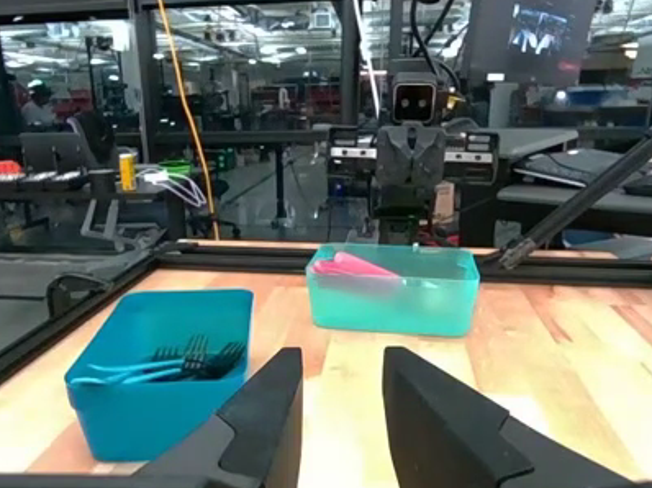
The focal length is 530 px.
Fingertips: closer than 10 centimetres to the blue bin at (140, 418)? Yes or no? no
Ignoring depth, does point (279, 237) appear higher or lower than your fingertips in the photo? higher
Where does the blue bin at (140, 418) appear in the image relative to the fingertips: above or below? below
